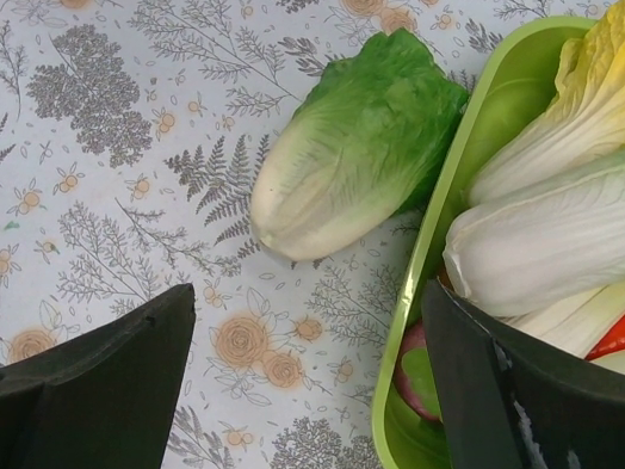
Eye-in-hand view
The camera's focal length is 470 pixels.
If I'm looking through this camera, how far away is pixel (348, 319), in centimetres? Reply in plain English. In this image, the depth of pixel (348, 319) is roughly 38.7 cm.
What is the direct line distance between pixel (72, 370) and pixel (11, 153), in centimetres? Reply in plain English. A string stretched from pixel (72, 370) to pixel (11, 153) would measure 39.1 cm.
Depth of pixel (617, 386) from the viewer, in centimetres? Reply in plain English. Pixel (617, 386) lies at roughly 7.2 cm from the camera.
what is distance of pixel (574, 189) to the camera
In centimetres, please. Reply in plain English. From where the picture was taken, pixel (574, 189) is about 25.7 cm away.
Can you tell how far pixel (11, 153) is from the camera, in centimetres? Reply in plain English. The camera is separated from pixel (11, 153) by 39.4 cm.
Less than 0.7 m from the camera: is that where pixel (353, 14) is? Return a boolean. true
